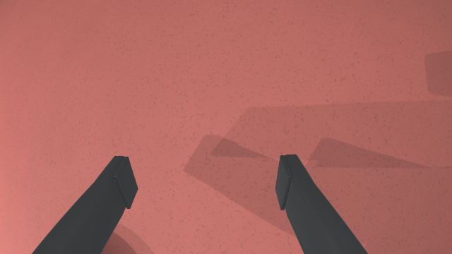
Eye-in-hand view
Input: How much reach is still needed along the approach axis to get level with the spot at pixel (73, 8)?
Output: Roughly 149 millimeters.
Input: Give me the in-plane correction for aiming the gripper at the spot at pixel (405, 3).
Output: Right 158 millimeters, up 96 millimeters.
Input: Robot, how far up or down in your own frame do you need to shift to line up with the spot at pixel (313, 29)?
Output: Up 59 millimeters.
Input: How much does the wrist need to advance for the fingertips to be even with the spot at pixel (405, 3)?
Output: Roughly 78 millimeters.
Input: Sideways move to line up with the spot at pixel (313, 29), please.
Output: Right 68 millimeters.
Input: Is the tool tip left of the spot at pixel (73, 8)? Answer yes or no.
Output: No.
